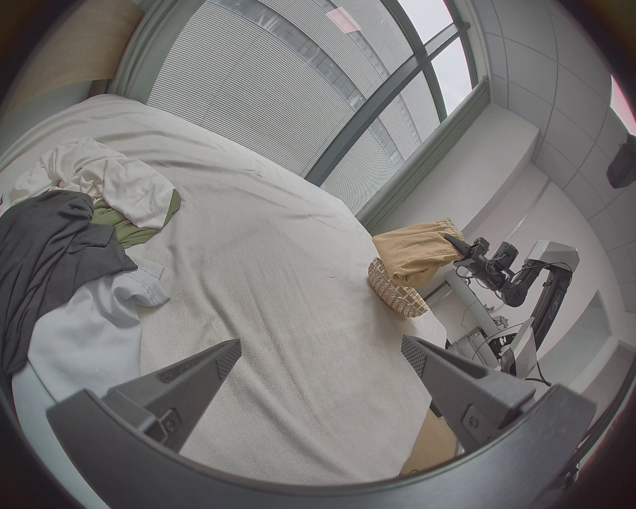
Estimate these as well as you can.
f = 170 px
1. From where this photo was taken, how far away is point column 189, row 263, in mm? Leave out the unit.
224
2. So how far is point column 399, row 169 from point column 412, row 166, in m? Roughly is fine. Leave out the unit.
0.15
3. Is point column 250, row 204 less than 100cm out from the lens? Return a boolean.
true
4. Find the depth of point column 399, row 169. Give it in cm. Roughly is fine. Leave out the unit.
161
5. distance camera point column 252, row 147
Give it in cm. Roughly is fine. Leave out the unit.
103
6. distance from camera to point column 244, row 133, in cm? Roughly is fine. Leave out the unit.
94
